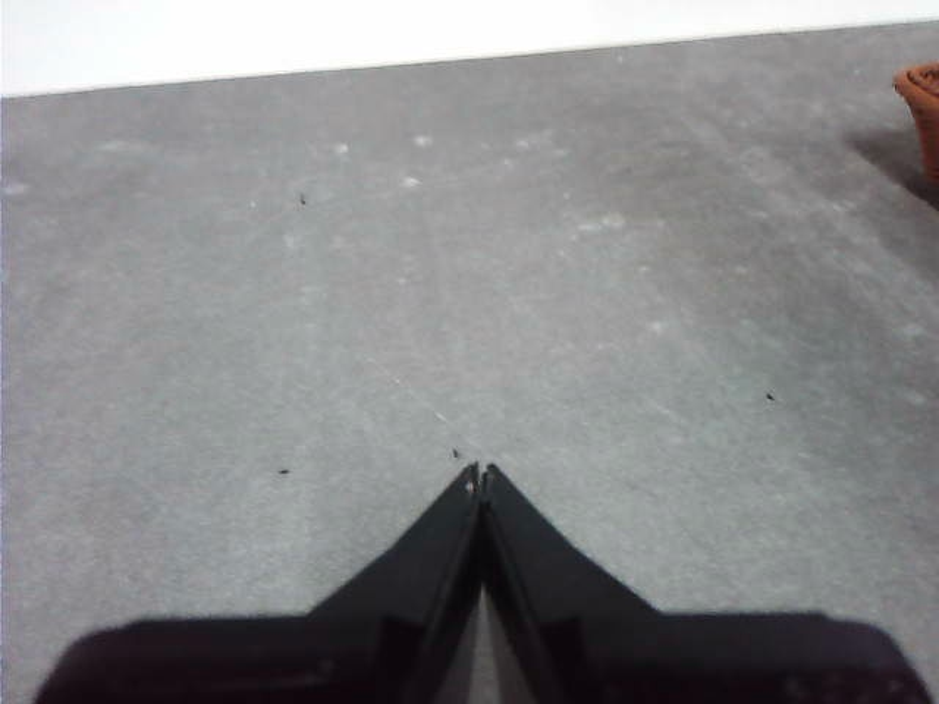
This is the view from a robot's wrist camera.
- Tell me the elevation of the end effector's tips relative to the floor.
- Around 11.1 centimetres.
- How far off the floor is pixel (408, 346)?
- Around 0.0 centimetres.
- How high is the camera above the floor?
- Around 21.8 centimetres.
